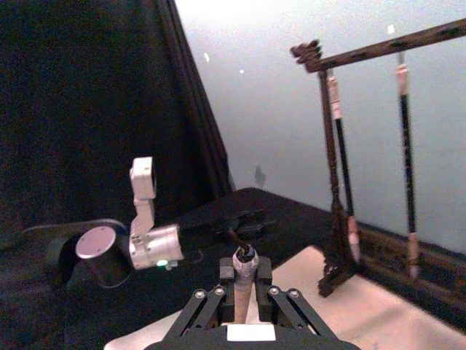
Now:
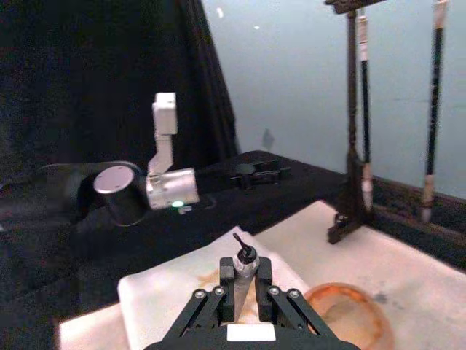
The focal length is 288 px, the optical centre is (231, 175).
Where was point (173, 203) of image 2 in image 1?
[158, 263]
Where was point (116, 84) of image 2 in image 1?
[106, 131]
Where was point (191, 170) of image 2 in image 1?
[176, 227]
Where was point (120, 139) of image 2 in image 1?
[111, 184]
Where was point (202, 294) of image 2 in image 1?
on the gripper
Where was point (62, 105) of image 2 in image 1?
[52, 155]
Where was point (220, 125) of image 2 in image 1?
[212, 163]
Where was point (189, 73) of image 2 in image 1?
[179, 114]
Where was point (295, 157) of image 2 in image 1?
[286, 195]
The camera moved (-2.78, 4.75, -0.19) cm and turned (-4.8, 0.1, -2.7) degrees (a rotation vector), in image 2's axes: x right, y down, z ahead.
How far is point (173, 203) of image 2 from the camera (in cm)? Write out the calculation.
Match in image 1: (158, 263)
Lens distortion: small
With the camera's turn undone = (158, 263) rotated by (4.8, -0.1, 2.7) degrees = (156, 234)
Parallax in y = 234 − 203 = 31 px
Pixels from centre = 234 − 175 = 59 px
Depth = (focal length × move down − pixels from centre × move ahead) ÷ parallax = (288 × 4.75 − 59 × (-0.19)) ÷ 31 = (1368 − (-11.21)) ÷ 31 = 1379.21 ÷ 31 = 44.5 cm
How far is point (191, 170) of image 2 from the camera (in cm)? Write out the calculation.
Match in image 1: (176, 227)
Lens distortion: small
With the camera's turn undone = (176, 227) rotated by (4.8, -0.1, 2.7) degrees = (174, 200)
Parallax in y = 200 − 170 = 30 px
Pixels from centre = 200 − 175 = 25 px
Depth = (focal length × move down − pixels from centre × move ahead) ÷ parallax = (288 × 4.75 − 25 × (-0.19)) ÷ 30 = (1368 − (-4.75)) ÷ 30 = 1372.75 ÷ 30 = 45.8 cm
